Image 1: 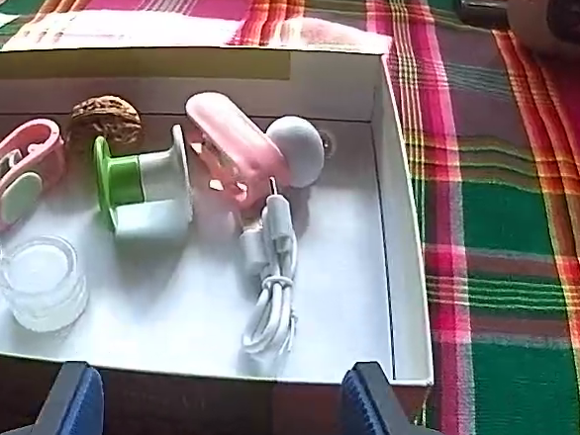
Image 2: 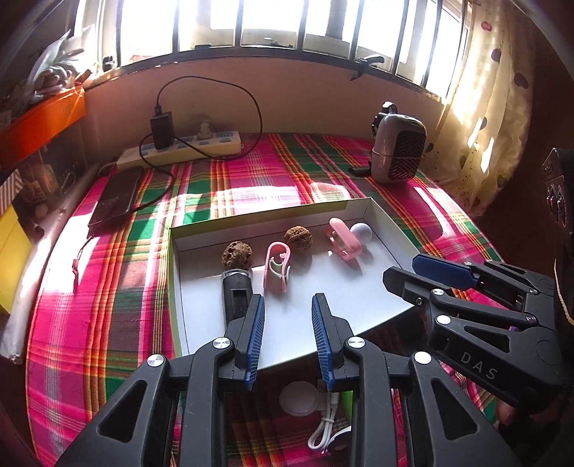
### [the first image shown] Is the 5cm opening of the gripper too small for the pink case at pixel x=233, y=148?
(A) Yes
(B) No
B

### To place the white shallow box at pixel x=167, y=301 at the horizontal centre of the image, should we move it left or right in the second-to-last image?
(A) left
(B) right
B

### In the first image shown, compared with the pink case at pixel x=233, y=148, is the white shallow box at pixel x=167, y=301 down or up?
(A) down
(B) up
A

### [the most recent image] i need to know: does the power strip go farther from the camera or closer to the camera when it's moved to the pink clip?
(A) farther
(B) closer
B

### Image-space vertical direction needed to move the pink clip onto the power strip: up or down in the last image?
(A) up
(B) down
A

